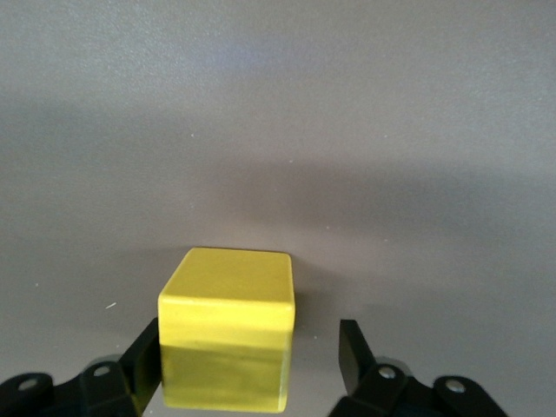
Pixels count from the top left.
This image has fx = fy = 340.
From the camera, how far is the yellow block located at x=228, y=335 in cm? 12.5 centimeters.
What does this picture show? It shows a yellow block on a plain grey surface, with two black gripper fingers at the bottom of the view.
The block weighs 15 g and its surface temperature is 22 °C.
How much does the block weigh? The block weighs 15 g.
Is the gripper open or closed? The gripper is open.
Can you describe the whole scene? A yellow block with rounded edges sits on a smooth grey surface, near the bottom of the view. Two black gripper fingers with visible screws reach in from the lower left and lower right, with the block next to the left one. The rest of the surface is bare apart from soft shadows and a few tiny pale specks.
